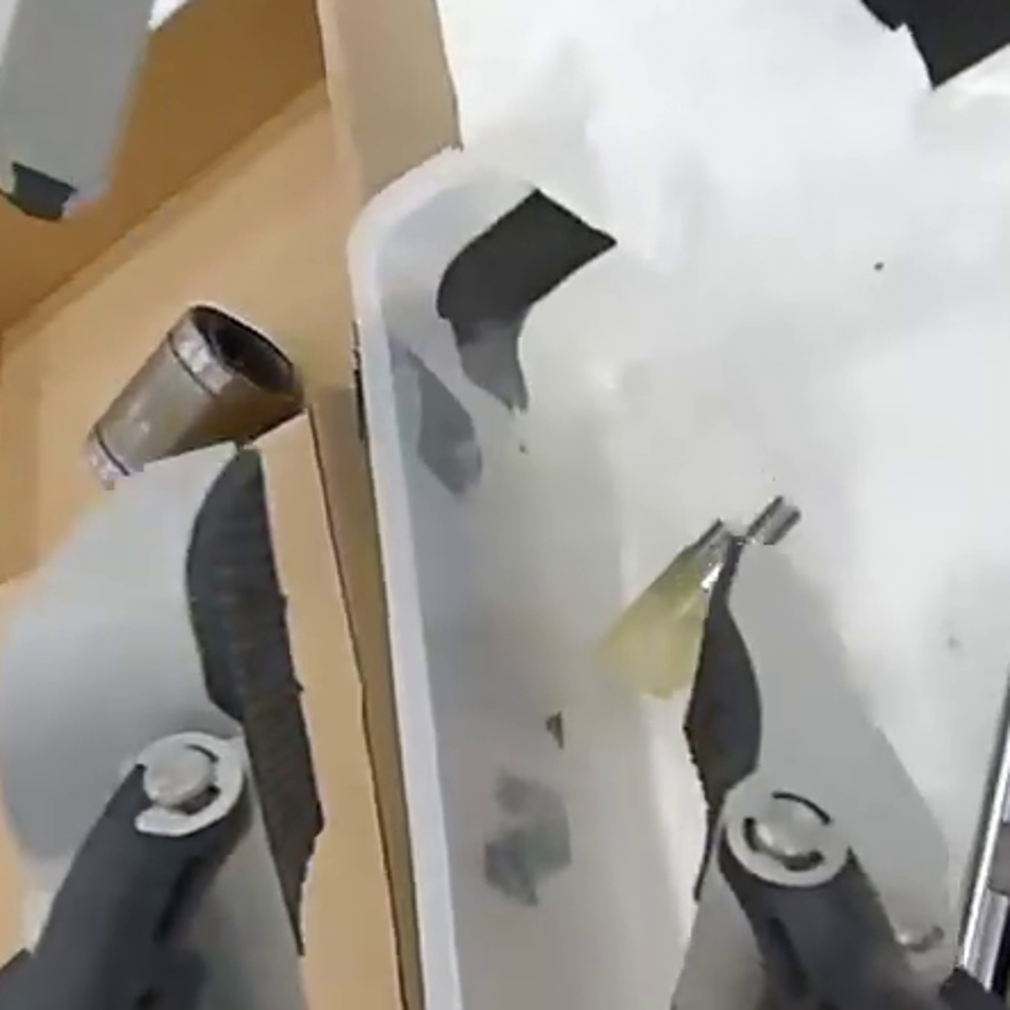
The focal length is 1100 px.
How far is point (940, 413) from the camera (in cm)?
27.2
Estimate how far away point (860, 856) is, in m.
0.092
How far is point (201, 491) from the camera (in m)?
0.119
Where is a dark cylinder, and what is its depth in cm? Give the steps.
Position in the image: (190, 393)
Edge pixels: (108, 406), (286, 355)
Size in the image = sqrt((286 - 108)^2 + (406 - 355)^2) = 185 px
Real size ≈ 6.9 cm
Depth = focal length * real size / size in the image = 1100 * 6.9 / 185 = 41.0 cm
